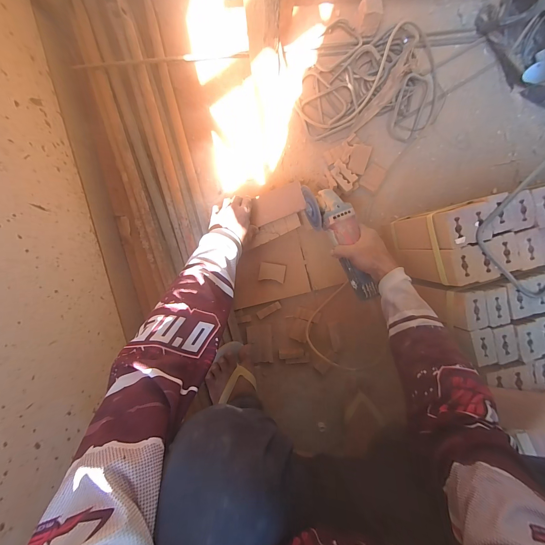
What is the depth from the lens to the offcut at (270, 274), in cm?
63.0
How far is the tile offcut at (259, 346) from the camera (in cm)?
64.0
